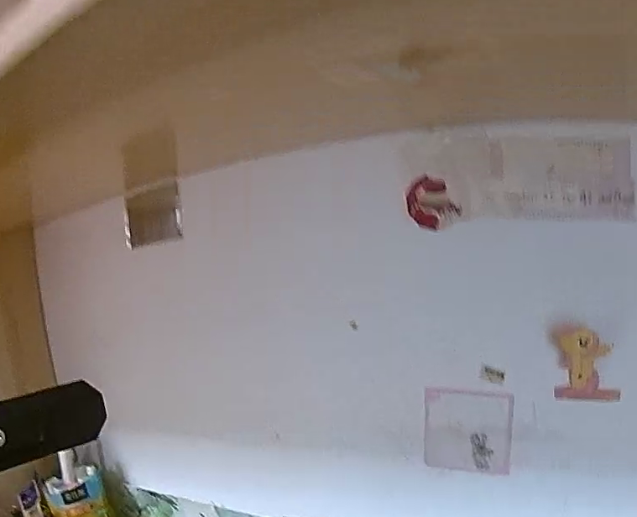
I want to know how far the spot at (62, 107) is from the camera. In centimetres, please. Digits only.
19.2

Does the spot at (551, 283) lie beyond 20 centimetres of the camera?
Yes.

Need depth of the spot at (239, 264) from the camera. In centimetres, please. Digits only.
47.1

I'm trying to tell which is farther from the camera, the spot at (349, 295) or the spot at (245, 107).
spot at (349, 295)

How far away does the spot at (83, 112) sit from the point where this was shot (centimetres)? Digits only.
20.9

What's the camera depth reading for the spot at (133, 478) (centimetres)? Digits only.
59.1

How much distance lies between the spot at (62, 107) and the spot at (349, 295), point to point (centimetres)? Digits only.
28.2

